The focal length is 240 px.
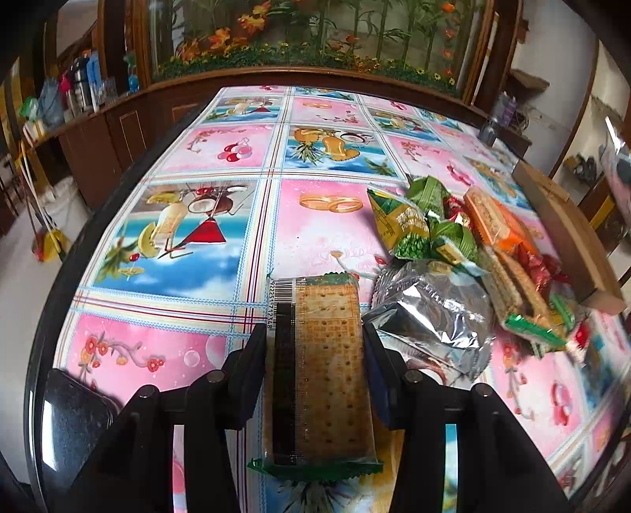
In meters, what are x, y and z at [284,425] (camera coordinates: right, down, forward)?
(-0.012, 0.065, 0.083)

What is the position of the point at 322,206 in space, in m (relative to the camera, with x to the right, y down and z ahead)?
(0.006, -0.051, 0.202)

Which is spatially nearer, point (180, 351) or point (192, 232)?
point (180, 351)

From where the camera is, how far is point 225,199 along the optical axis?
0.646 ft

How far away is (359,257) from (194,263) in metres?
0.118

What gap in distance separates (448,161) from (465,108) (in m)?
1.315

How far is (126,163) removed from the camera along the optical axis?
0.961 meters

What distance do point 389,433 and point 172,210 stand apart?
0.231 meters

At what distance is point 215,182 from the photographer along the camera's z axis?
0.213m

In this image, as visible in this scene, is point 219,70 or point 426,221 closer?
point 426,221

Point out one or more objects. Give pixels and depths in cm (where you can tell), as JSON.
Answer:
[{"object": "dark phone", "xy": [75, 410]}, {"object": "wooden cabinet", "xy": [118, 130]}, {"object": "glossy patterned tablecloth", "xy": [221, 221], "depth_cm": 18.1}]

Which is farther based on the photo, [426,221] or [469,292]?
[426,221]

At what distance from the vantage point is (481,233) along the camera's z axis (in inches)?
6.39

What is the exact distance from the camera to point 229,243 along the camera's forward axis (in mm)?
168

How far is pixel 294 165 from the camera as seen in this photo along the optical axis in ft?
0.781

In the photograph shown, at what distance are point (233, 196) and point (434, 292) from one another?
176 millimetres

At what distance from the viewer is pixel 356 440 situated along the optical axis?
0.079 m

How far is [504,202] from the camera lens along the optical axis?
26.2 centimetres
